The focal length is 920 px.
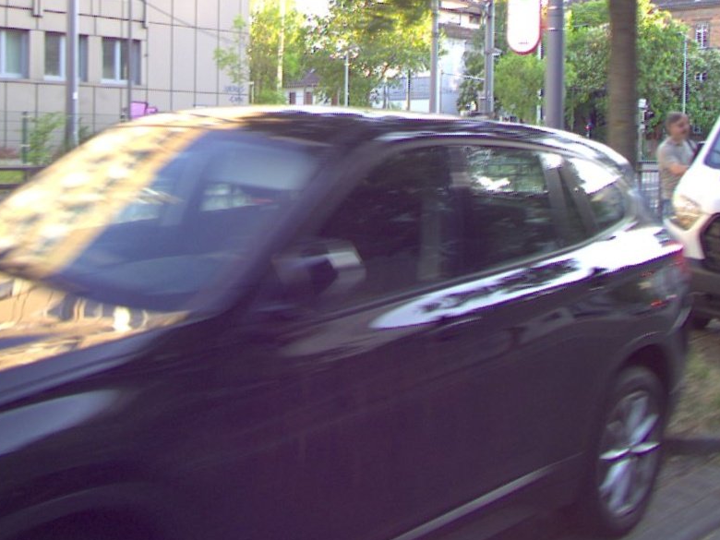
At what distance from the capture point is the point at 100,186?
287 cm

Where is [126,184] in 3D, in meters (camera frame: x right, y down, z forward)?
(-0.73, -0.25, 2.77)

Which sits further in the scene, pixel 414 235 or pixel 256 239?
pixel 256 239

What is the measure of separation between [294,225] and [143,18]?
95.4 ft

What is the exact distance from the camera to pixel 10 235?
9.21 feet

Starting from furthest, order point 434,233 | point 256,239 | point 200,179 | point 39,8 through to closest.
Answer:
point 39,8 → point 256,239 → point 434,233 → point 200,179

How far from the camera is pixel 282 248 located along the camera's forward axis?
3640mm

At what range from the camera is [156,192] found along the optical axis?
9.07ft

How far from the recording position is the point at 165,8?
103ft

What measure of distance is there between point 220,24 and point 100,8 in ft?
17.6

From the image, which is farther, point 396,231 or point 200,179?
point 396,231

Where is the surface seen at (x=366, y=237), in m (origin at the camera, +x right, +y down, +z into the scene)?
(0.01, -0.11, 3.31)

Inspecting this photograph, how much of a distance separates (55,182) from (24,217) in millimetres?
194

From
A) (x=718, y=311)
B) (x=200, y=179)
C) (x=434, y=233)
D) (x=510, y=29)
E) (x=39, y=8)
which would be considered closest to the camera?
(x=200, y=179)

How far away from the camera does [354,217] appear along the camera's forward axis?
10.7ft

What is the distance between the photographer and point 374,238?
10.8ft

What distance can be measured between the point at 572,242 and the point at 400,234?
686mm

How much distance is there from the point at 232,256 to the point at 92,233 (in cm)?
68

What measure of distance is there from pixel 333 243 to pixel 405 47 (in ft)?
215

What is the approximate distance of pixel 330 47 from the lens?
67102 mm

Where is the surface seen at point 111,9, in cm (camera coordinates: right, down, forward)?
(-841, -846, 2956)

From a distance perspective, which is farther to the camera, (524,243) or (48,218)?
(524,243)

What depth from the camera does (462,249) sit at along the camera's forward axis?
3949 millimetres
